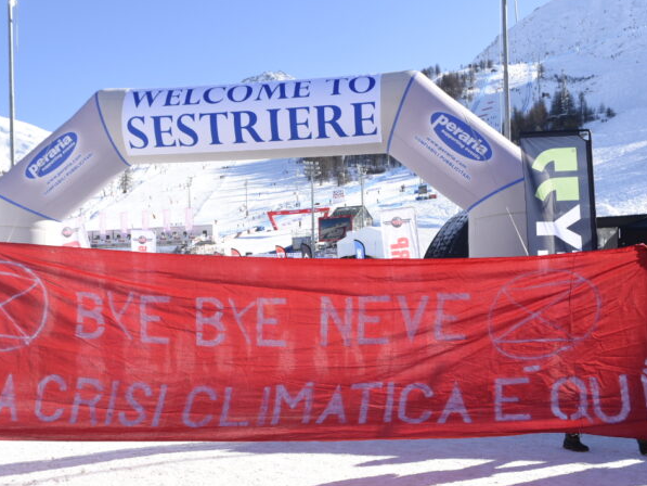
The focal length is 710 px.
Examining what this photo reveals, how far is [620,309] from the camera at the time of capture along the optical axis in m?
4.95

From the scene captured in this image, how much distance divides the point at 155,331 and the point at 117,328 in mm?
258

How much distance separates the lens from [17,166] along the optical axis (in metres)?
8.54

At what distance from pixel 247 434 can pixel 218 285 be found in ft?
3.45

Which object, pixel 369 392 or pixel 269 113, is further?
pixel 269 113

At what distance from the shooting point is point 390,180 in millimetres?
76850

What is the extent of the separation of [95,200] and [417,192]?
118 feet

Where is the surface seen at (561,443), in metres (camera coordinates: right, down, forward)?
(2.23, 1.87, 6.64)

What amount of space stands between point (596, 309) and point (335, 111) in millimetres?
4213

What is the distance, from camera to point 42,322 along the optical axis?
4.71 meters

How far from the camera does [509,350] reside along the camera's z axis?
4.84m

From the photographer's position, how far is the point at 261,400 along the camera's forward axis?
4618 millimetres

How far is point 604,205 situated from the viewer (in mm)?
37632

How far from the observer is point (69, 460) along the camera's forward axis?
5.86m

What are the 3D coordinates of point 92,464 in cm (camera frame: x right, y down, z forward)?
(-192, 184, 571)

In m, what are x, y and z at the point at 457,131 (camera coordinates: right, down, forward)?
(1.47, -1.21, 7.98)

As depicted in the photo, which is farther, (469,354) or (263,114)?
(263,114)

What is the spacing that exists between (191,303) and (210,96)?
4.19 metres

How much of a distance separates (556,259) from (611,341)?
0.66 m

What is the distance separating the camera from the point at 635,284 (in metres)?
4.98

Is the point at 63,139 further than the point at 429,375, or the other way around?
the point at 63,139
